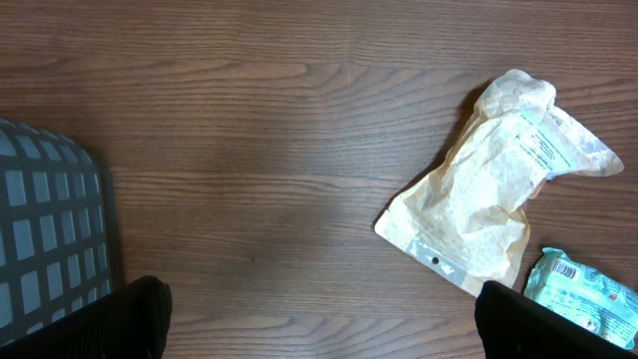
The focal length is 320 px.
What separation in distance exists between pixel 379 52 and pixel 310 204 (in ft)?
0.613

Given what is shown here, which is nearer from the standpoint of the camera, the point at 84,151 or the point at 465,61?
the point at 84,151

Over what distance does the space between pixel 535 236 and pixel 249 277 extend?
13.05 inches

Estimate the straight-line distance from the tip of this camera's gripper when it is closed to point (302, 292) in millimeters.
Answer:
287

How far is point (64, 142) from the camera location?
0.294 meters

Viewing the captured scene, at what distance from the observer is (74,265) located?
0.264 metres

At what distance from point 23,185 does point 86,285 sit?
10.5 centimetres

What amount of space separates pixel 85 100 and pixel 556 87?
531 millimetres

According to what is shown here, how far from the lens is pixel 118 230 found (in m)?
0.359

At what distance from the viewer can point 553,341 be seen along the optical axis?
0.217 feet

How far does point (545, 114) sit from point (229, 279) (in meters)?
0.371

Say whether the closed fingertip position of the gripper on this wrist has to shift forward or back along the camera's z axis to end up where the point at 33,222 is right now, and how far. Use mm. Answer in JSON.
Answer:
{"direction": "forward", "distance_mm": 130}

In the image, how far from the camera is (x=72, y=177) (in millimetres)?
277

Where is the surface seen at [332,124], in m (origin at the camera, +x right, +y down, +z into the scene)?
(0.014, -0.063, 0.362)

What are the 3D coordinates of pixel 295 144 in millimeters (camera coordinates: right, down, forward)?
(-27, -40, 361)

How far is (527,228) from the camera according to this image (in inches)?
13.30

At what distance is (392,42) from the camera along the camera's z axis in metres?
0.361

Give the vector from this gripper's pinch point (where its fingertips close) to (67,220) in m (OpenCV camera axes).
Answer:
(-0.206, -0.001, 0.167)

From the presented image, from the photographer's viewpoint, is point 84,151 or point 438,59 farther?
point 438,59

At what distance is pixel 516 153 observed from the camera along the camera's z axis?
311 mm

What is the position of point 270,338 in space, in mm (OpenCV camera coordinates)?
(-56, 180, 367)

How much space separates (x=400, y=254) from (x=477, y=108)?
177 millimetres

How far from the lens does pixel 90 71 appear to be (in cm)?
35.5

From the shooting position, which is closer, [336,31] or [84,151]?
[84,151]

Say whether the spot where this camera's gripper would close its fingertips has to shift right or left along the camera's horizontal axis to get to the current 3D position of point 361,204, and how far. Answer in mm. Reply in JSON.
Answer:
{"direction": "right", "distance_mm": 47}
